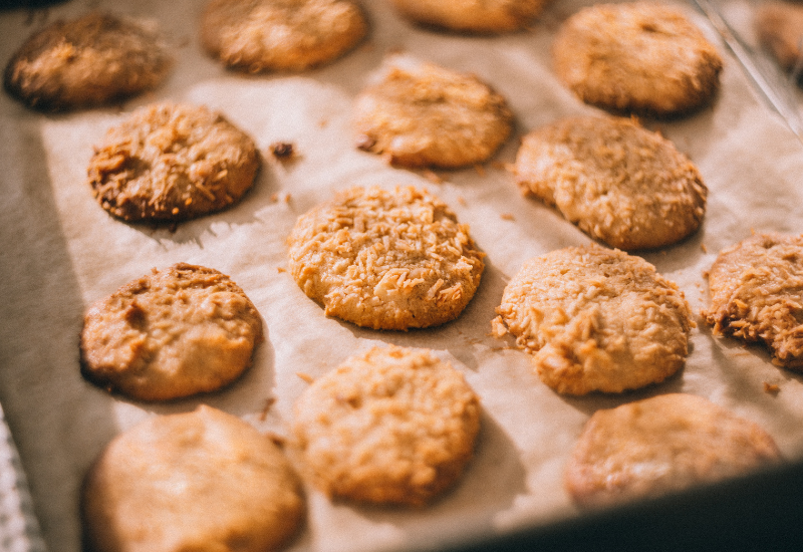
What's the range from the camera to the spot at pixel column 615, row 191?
I'd say 27.2 cm.

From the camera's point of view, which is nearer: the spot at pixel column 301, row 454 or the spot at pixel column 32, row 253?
The spot at pixel column 301, row 454 sits closer.

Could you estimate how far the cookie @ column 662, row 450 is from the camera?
Estimated at 20.5 cm.

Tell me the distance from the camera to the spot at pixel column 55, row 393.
22.6 cm from the camera.

